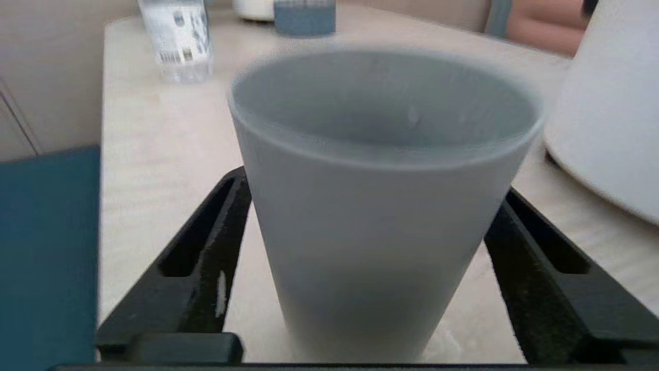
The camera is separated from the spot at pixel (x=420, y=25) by 78.5 centimeters.
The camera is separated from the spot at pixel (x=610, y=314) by 6.9 centimeters.
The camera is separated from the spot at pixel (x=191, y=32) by 42.6 centimeters.
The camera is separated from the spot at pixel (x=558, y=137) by 25.3 centimeters.
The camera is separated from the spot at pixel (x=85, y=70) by 82.9 centimeters.
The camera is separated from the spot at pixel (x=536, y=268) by 8.5 centimeters.
